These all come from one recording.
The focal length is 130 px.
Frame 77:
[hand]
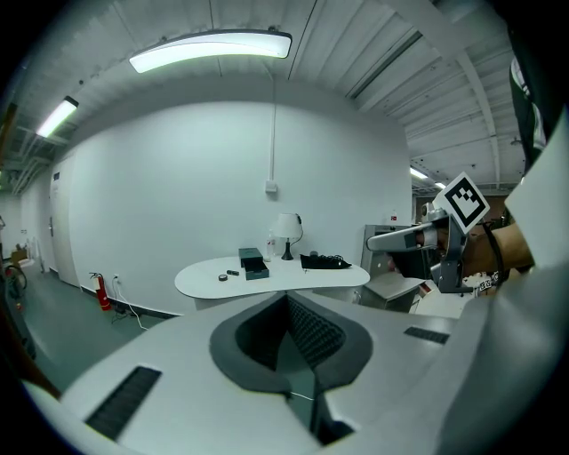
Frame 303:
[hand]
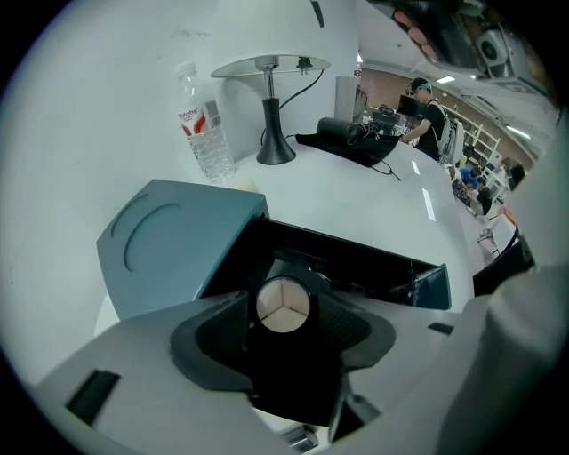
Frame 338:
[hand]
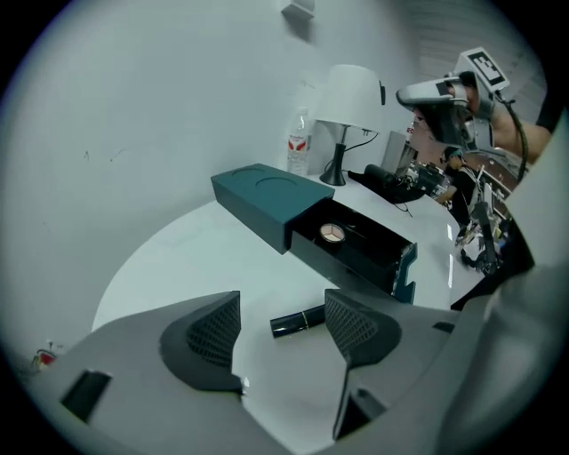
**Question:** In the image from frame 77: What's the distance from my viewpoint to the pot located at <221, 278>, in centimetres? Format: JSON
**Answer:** {"estimate_cm": 65.8}

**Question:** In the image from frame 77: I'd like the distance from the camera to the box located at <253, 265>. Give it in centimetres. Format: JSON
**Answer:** {"estimate_cm": 80.6}

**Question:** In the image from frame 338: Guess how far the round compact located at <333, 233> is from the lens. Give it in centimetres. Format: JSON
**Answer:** {"estimate_cm": 22.7}

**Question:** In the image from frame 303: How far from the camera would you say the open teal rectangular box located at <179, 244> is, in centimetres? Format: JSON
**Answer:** {"estimate_cm": 8.9}

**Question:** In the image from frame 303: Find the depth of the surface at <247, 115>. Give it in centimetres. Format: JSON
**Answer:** {"estimate_cm": 28.2}

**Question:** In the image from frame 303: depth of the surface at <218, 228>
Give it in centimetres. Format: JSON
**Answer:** {"estimate_cm": 9.5}

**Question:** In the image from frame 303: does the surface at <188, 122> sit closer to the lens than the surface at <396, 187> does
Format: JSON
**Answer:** {"estimate": true}

